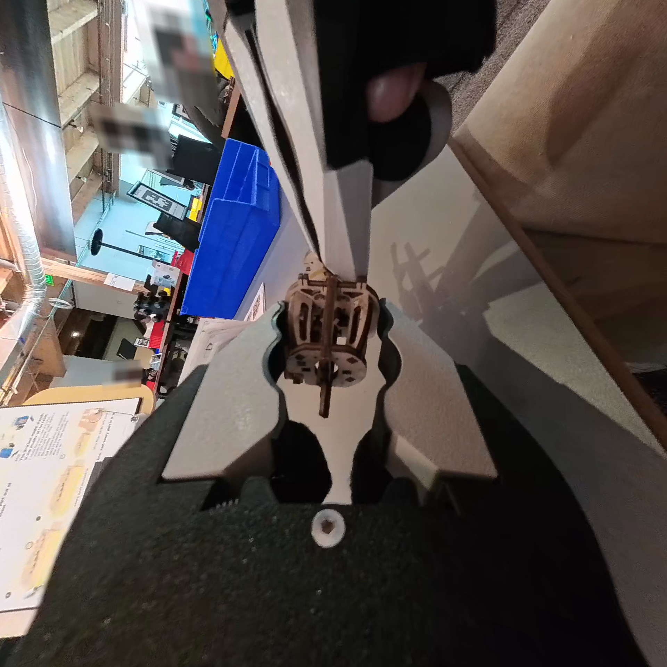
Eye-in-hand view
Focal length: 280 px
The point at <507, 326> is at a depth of 115 mm.
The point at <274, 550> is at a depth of 47 mm.
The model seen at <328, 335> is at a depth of 109 mm.
